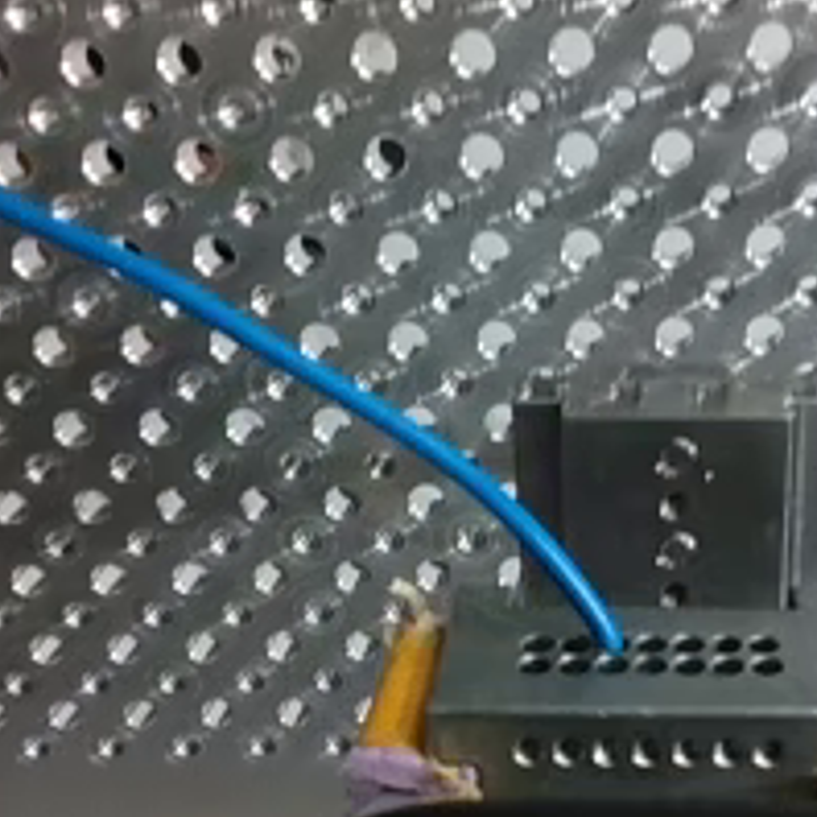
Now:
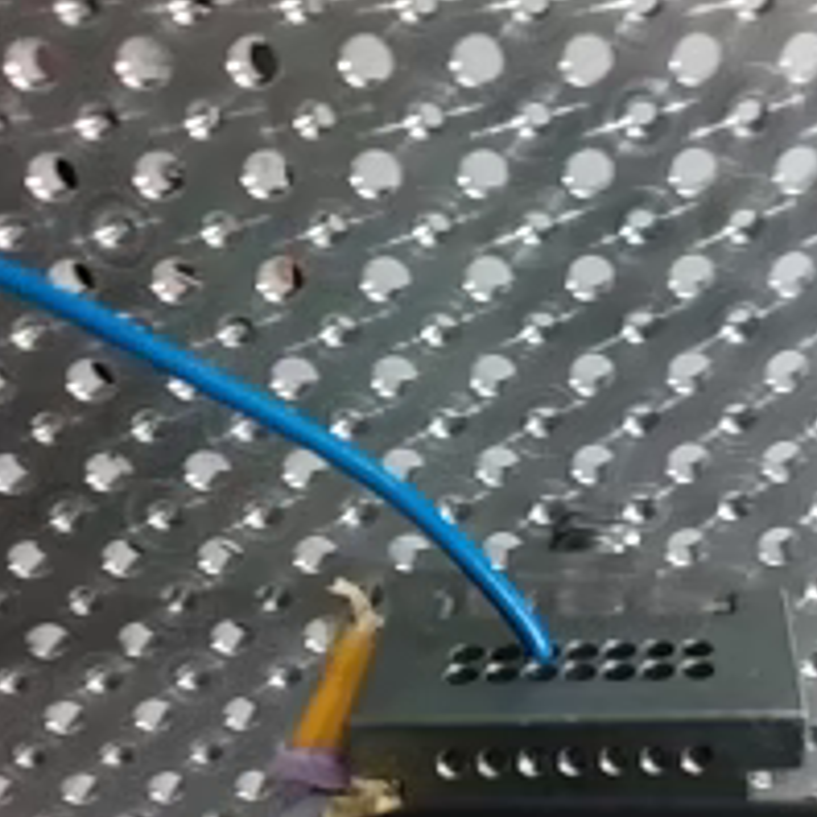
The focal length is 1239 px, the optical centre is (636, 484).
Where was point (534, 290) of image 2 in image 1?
[620, 168]
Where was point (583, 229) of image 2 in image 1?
[667, 107]
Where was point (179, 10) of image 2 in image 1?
out of view
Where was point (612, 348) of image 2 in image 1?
[693, 224]
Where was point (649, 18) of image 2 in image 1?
out of view
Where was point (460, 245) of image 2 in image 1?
[551, 125]
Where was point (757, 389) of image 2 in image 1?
out of view
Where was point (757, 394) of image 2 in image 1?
out of view
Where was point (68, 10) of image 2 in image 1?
out of view
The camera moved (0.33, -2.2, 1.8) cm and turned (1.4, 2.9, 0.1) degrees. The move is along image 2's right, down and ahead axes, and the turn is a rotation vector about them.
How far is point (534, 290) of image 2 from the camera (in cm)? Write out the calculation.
Match in image 1: (620, 168)
Lens distortion: small
Without the rotation = (620, 168) rotated by (-1.4, -2.9, -0.1) degrees = (557, 200)
Shift in y = 200 - 290 = -90 px
Pixels from centre = 200 - 484 = -284 px
Depth = (focal length × move down - pixels from centre × move ahead) / shift = (1239 × (-2.2) - (-284) × 1.8) / (-90) = (-2725.8 - (-511.2)) / (-90) = -2214.6 / (-90) = 24.6 cm
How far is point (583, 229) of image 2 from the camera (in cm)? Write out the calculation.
Match in image 1: (667, 107)
Lens distortion: small
Without the rotation = (667, 107) rotated by (-1.4, -2.9, -0.1) degrees = (604, 140)
Shift in y = 140 - 229 = -89 px
Pixels from centre = 140 - 484 = -344 px
Depth = (focal length × move down - pixels from centre × move ahead) / shift = (1239 × (-2.2) - (-344) × 1.8) / (-89) = (-2725.8 - (-619.2)) / (-89) = -2106.6 / (-89) = 23.7 cm
